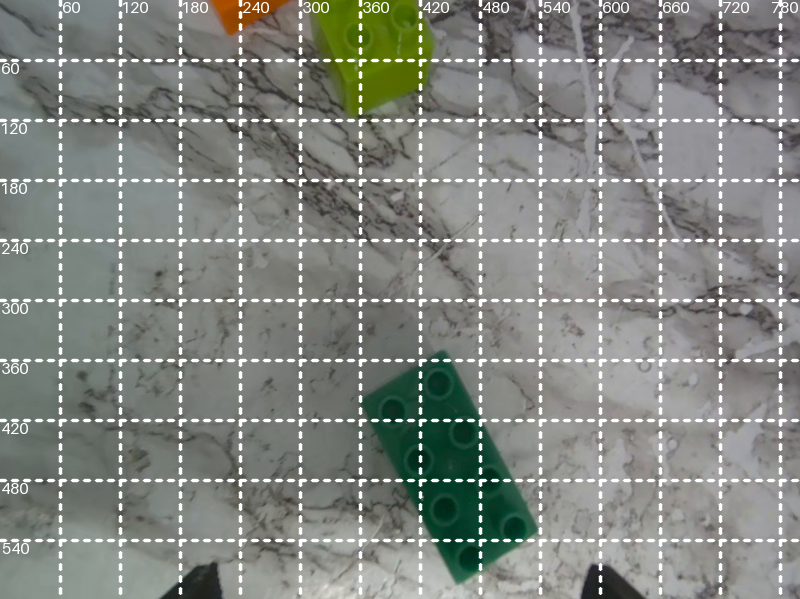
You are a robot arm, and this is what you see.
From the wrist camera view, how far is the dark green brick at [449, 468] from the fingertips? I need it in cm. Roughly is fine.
4 centimeters

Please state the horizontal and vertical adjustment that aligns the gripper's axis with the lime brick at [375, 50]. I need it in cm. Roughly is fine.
1 centimeter to the left; 11 centimeters up

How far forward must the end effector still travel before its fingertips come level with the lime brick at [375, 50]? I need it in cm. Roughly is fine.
9 centimeters

